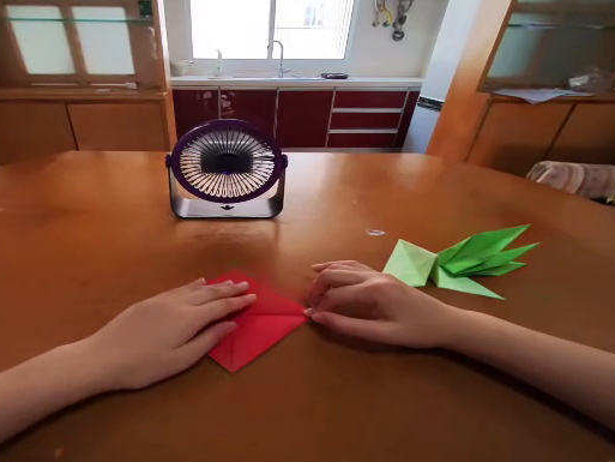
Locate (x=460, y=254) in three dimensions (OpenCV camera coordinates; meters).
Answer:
(0.165, 0.034, 0.462)

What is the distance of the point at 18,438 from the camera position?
20.7 cm

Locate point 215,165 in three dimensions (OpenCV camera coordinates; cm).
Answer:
(-12.8, -11.9, 50.7)

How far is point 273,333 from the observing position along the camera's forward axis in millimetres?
329

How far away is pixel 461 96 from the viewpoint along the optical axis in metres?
1.999

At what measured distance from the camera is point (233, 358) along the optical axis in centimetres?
29.7

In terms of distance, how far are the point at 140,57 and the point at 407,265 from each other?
6.070ft

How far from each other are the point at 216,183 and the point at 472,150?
72.03 inches

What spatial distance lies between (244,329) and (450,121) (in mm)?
2063

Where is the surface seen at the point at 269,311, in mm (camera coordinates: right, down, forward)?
(-36, 98, 351)

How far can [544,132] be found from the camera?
2037 millimetres

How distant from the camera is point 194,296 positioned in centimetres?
31.1

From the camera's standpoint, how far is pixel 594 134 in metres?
2.125

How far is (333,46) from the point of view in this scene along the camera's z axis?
324.8cm

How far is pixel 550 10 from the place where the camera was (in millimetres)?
1890
